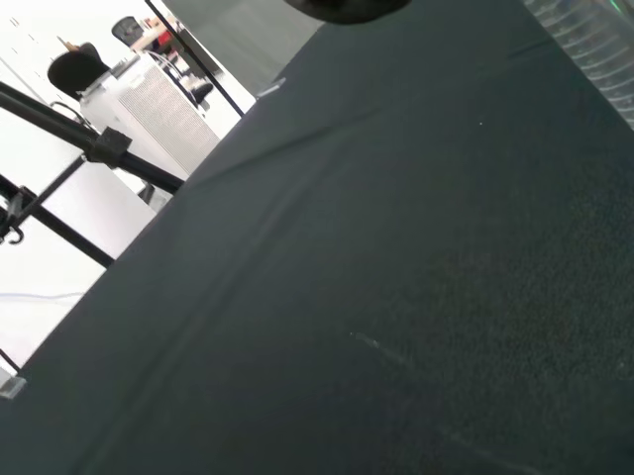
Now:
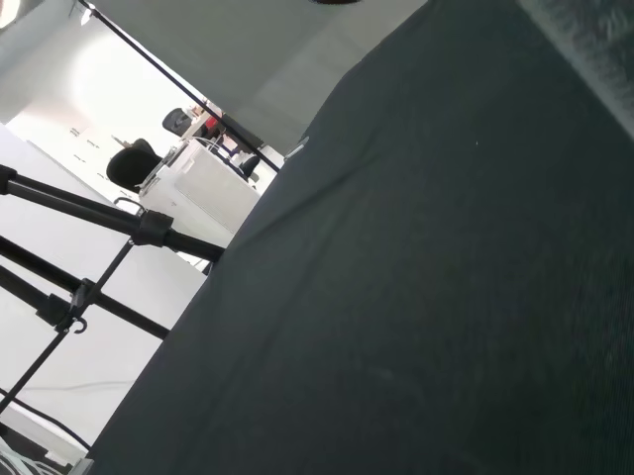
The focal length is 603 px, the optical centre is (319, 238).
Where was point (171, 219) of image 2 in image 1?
[130, 140]
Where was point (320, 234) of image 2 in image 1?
[294, 188]
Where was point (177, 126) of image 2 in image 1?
[127, 35]
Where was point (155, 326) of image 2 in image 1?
[90, 246]
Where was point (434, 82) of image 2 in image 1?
[429, 51]
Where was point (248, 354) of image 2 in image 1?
[207, 300]
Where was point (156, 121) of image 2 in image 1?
[104, 25]
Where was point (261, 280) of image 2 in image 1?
[223, 224]
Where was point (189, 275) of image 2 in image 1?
[125, 196]
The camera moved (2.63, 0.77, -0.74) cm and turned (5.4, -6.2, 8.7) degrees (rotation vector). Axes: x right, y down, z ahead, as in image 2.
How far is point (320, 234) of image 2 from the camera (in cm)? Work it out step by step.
In image 1: (294, 188)
Lens distortion: small
With the camera's turn undone = (294, 188) rotated by (-5.4, 6.2, -8.7) degrees = (356, 244)
Disparity in x = 356 - 320 = 36 px
Pixels from centre = 356 - 319 = 37 px
Depth = (focal length * move right - pixels from centre * move ahead) / disparity = (603 * 2.63 - 37 * (-0.74)) / 36 = (1585.89 - (-27.38)) / 36 = 1613.27 / 36 = 44.8 cm
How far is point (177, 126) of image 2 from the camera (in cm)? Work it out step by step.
In image 1: (127, 35)
Lens distortion: small
With the camera's turn undone = (127, 35) rotated by (-5.4, 6.2, -8.7) degrees = (178, 126)
Disparity in x = 178 - 177 = 1 px, too small to triangulate
Depth by eye: about 746.7 cm
